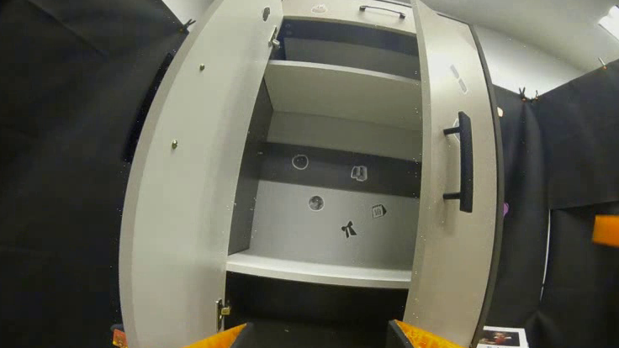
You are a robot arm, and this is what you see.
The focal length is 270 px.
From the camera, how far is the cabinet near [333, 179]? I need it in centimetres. I'd estimate 70.6 centimetres.
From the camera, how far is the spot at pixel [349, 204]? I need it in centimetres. I'd estimate 69.4 centimetres.
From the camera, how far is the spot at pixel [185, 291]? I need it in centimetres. I'd estimate 24.0 centimetres.
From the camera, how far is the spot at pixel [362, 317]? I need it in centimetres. I'd estimate 59.6 centimetres.
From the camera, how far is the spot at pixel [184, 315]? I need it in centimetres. I'd estimate 22.8 centimetres.
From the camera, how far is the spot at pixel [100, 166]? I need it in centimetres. I'd estimate 68.3 centimetres.
